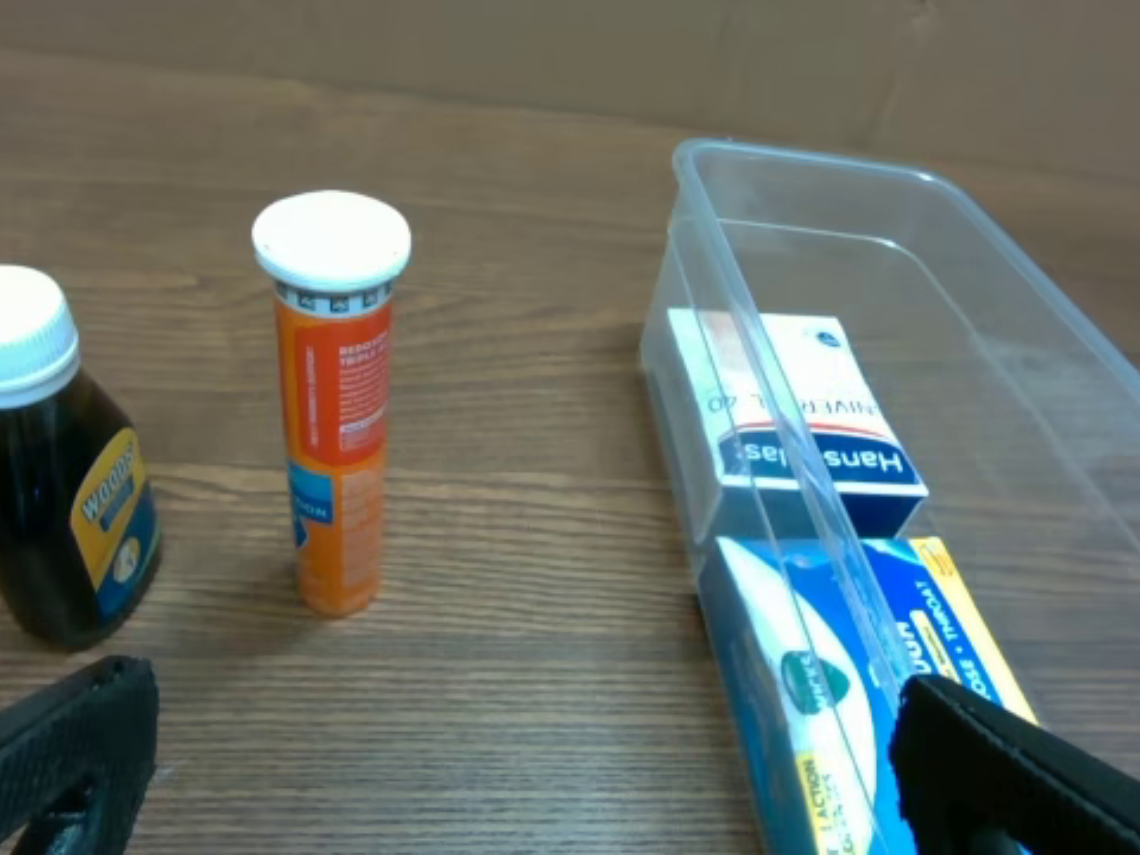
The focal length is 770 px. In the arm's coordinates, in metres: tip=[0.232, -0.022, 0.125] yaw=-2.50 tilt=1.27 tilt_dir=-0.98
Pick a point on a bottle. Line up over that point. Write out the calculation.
Bottle: pixel (53, 485)
Spot straight below the gripper: below the picture
Error right in the picture ≈ -0.107 m
Error up in the picture ≈ 0.082 m
Picture right, in the arm's axes = (cos(yaw), sin(yaw)) = (cos(-2.50), sin(-2.50)) = (-0.801, -0.598)
Picture up, in the arm's axes = (-sin(yaw), cos(yaw)) = (0.598, -0.801)
Move = error right * picture right + error up * picture up = -0.107 * (-0.801, -0.598) + 0.082 * (0.598, -0.801) = (0.135, -0.002) m
New position = tip + move = (0.232, -0.022) + (0.135, -0.002) = (0.367, -0.024) m
Length of the move = sqrt(0.135^2 + (-0.002)^2) = 0.135 m
Already lined up (within 0.02 m)? 0.135 >= 0.02, so no
